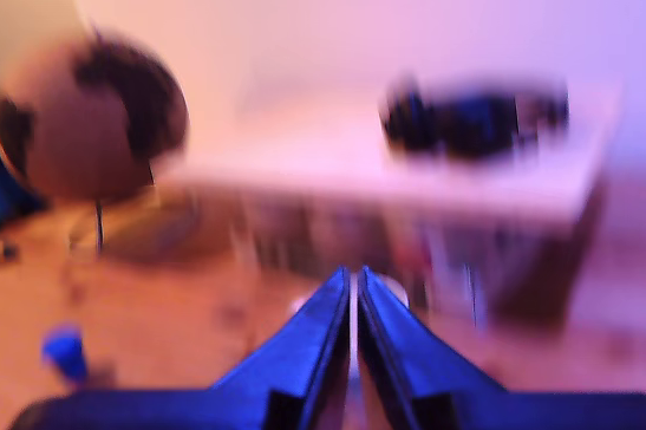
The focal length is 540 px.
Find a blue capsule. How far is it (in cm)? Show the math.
Pixel: (65, 353)
Edge pixels: (59, 330), (69, 381)
Size in pixels = √((69 - 59)² + (381 - 330)²) = 52 px
Physical size ≈ 4.9 cm
Distance = focal length × physical size / size in pixels = 540 × 4.9 / 52 = 50.9 cm
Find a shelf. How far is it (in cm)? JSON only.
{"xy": [421, 169], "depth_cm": 48.6}
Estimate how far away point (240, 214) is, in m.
0.61
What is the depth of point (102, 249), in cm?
78.8
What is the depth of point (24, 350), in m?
0.58
